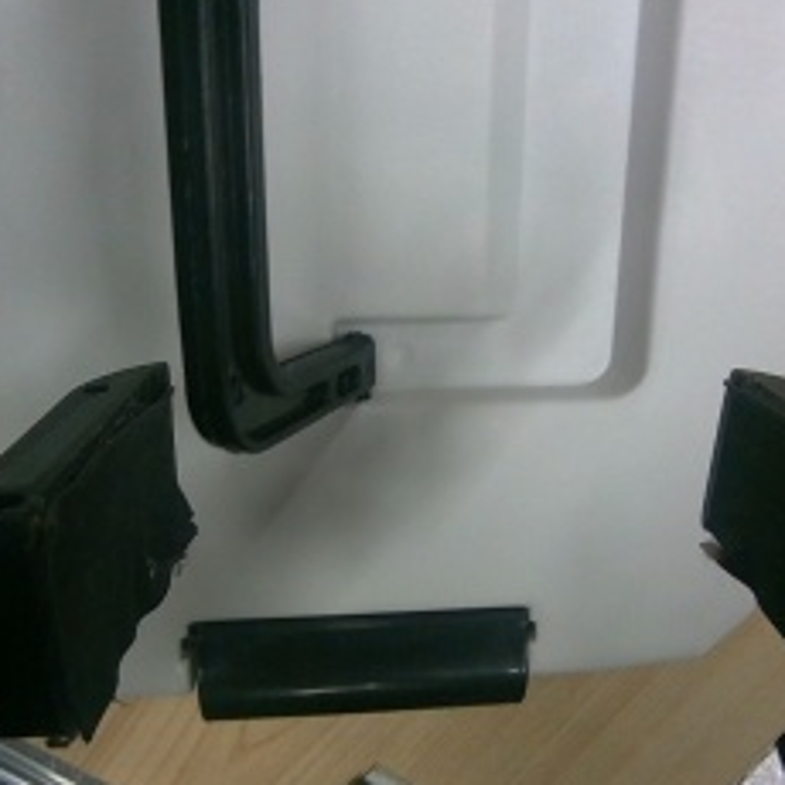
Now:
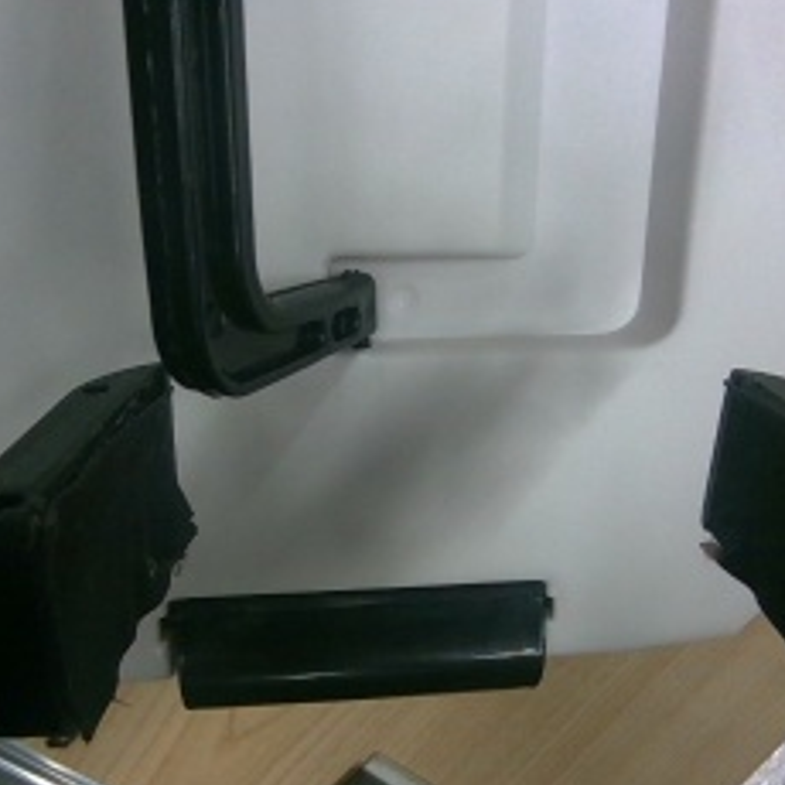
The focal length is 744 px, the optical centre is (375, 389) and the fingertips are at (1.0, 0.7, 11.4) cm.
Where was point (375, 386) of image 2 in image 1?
[375, 431]
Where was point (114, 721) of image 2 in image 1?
[135, 731]
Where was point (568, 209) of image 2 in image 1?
[545, 271]
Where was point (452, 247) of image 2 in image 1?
[442, 310]
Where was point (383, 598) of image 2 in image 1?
[383, 622]
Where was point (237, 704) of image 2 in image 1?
[249, 717]
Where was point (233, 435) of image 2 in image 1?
[250, 481]
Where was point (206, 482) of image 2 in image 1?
[225, 518]
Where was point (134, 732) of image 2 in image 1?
[154, 741]
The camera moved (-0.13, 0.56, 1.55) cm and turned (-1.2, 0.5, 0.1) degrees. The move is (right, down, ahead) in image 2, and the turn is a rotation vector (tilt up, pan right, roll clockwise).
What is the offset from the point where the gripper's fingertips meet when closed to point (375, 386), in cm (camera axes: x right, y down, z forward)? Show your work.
Match in image 1: (375, 431)
Lens distortion: small
Corrected for the turn = (375, 431) rotated by (1.2, -0.5, -0.1) degrees = (369, 415)
Shift in y = 415 - 386 = 29 px
Pixels from centre = 415 - 389 = 26 px
Depth = (focal length * move down - pixels from centre * move ahead) / shift = (744 * 0.56 - 26 * 1.55) / 29 = (416.64 - 40.3) / 29 = 376.34 / 29 = 13.0 cm
Right of the camera = (x - centre x) * depth / focal length = (375 - 375) * 13.0 / 744 = 0.0 cm
Down from the camera = (y - centre y) * depth / focal length = (386 - 389) * 13.0 / 744 = -0.1 cm
Offset = (right, down, depth) - fingertips = (0.0, -0.1, 13.0) - (1.0, 0.7, 11.4) = (-1.0, -0.8, 1.6) cm
Between the fingers? no
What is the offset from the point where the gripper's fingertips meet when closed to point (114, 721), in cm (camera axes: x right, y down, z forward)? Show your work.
Match in image 1: (135, 731)
Lens distortion: small
Corrected for the turn = (135, 731) rotated by (1.2, -0.5, -0.1) degrees = (131, 714)
Shift in x = 131 - 114 = 17 px
Pixels from centre = 131 - 375 = -244 px
Depth = (focal length * move right - pixels from centre * move ahead) / shift = (744 * (-0.13) - (-244) * 1.55) / 17 = (-96.72 - (-378.2)) / 17 = 281.48 / 17 = 16.6 cm
Right of the camera = (x - centre x) * depth / focal length = (114 - 375) * 16.6 / 744 = -5.8 cm
Down from the camera = (y - centre y) * depth / focal length = (721 - 389) * 16.6 / 744 = 7.4 cm
Offset = (right, down, depth) - fingertips = (-5.8, 7.4, 16.6) - (1.0, 0.7, 11.4) = (-6.8, 6.7, 5.2) cm
Between the fingers? no
